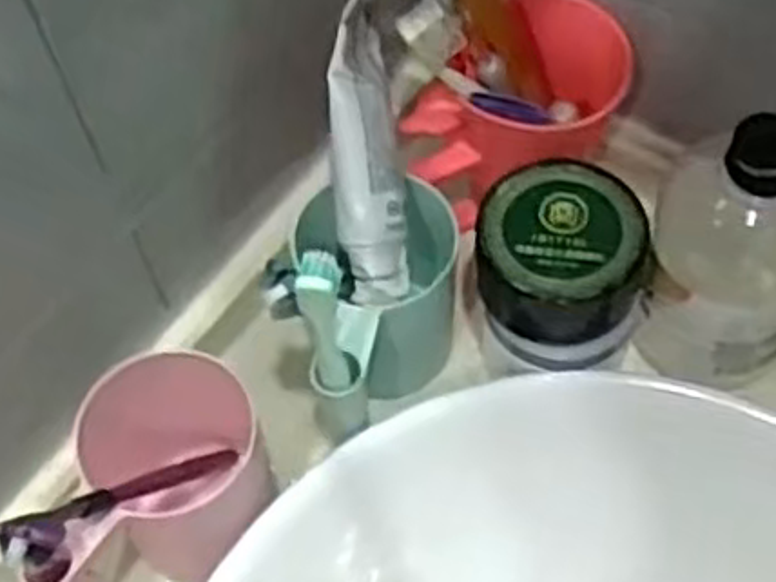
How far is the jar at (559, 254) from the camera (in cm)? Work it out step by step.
Endpoints: (559, 158), (559, 371)
True span ≈ 9.9 cm
Span in pixels = 371 - 158 = 213 px
Focal length ≈ 1160 px
Distance from the camera = focal length · true span / span in pixels = 1160 · 9.9 / 213 = 53.9 cm
